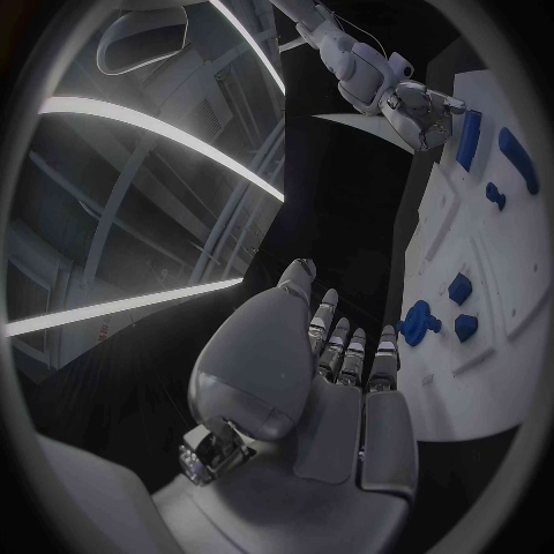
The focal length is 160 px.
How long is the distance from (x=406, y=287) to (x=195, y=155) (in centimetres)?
266.8

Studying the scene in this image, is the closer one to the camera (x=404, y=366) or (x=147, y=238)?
(x=404, y=366)

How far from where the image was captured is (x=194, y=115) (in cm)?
162.8

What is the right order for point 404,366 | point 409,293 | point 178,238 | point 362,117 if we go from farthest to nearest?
point 178,238
point 362,117
point 409,293
point 404,366

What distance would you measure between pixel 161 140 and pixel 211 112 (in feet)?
2.95

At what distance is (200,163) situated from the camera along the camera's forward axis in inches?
78.00

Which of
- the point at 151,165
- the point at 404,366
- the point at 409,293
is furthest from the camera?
the point at 151,165

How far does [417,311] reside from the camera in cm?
17.4

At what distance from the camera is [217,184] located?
91.75 inches

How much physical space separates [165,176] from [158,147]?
34.2 centimetres

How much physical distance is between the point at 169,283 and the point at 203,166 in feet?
5.20

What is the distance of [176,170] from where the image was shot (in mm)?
1727

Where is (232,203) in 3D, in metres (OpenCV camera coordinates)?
(-0.786, -1.022, 2.481)

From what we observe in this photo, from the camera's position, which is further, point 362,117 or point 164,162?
point 164,162

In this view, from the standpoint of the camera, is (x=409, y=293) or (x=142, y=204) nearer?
(x=409, y=293)

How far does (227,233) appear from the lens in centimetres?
249.8

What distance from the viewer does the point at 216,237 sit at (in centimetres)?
243.8

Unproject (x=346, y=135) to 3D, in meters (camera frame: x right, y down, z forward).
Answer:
(0.545, -0.914, 0.979)

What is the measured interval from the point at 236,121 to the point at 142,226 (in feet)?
6.80

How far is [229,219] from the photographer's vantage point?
8.394ft

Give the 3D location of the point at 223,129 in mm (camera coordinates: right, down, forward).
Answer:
(-929, -2001, 2080)

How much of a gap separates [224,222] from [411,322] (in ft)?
8.77

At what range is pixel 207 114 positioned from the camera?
176.3cm
